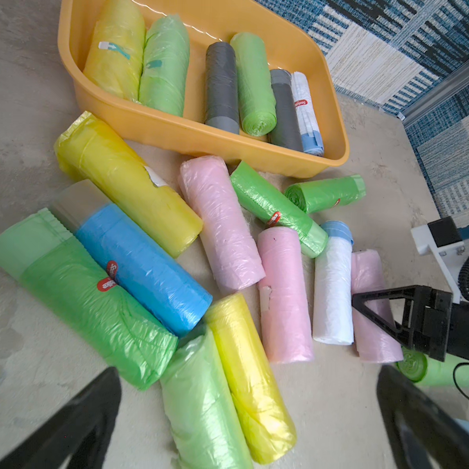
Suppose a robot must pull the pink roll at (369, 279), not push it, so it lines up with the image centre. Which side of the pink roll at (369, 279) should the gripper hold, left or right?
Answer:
Left
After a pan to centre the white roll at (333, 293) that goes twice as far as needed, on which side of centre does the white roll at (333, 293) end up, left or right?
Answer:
Left
